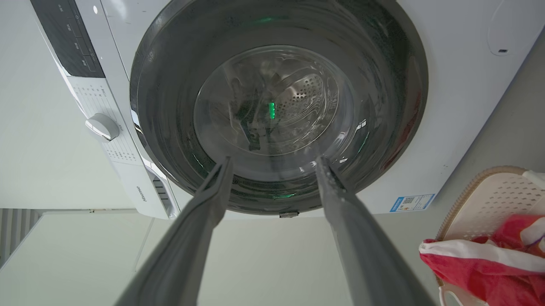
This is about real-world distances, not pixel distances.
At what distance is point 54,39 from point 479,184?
74.5cm

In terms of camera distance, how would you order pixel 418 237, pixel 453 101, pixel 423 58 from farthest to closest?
pixel 418 237 → pixel 453 101 → pixel 423 58

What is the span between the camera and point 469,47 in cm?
33.9

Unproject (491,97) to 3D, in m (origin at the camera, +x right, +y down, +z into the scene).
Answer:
(0.447, -0.110, 0.397)

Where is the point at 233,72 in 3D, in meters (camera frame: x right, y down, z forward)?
(-0.060, -0.130, 0.341)

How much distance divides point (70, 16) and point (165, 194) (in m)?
0.383

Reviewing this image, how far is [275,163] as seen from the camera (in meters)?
0.492

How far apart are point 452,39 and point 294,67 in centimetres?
26.7

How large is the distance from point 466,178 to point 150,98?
71.0cm

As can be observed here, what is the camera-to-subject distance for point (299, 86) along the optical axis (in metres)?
0.388

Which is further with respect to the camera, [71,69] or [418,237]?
[418,237]

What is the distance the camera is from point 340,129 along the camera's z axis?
416 millimetres

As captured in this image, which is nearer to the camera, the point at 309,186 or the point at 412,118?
the point at 412,118

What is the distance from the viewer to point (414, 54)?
0.287 m

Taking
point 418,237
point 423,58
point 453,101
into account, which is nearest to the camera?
point 423,58

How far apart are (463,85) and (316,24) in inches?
12.88

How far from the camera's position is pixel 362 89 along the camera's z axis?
13.22 inches

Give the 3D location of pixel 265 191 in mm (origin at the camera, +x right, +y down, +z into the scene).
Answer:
(-12, 95, 494)

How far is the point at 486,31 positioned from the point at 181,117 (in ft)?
1.757

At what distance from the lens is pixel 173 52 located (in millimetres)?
279

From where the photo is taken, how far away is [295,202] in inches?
19.47

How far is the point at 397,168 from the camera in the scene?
483 millimetres
